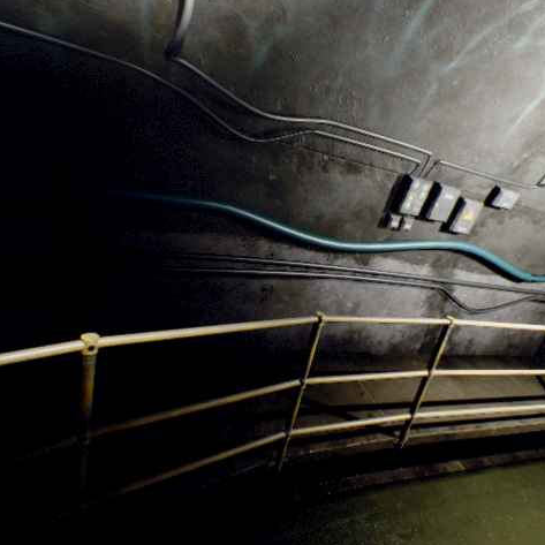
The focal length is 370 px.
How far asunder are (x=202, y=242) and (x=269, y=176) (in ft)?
2.72

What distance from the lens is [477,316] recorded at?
4.99 meters

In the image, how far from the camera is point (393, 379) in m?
4.20

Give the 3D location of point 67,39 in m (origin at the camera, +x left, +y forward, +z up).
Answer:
(1.14, 2.21, 1.31)

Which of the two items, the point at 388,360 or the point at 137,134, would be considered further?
the point at 388,360

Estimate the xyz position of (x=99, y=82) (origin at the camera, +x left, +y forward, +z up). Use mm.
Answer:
(1055, 2409, 1177)

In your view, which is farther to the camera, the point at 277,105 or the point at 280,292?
the point at 280,292

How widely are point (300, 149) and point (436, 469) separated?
371 cm

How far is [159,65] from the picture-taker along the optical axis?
96.8 inches

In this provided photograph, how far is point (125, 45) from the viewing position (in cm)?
232

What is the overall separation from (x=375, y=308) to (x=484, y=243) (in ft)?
5.44

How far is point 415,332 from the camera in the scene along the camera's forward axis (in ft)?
15.7

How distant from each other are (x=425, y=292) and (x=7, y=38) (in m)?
4.40

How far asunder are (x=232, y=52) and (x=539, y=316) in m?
5.72

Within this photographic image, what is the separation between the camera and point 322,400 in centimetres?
360

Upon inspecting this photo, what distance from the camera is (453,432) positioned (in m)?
3.52

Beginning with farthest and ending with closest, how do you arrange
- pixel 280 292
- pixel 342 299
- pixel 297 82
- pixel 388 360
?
pixel 388 360
pixel 342 299
pixel 280 292
pixel 297 82

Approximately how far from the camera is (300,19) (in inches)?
97.0

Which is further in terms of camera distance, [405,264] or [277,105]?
[405,264]

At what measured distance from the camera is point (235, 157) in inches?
121

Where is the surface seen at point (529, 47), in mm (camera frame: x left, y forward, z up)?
(-2038, 2728, 1782)

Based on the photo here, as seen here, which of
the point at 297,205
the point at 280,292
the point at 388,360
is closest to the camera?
the point at 297,205

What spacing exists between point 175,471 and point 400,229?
3.08 m
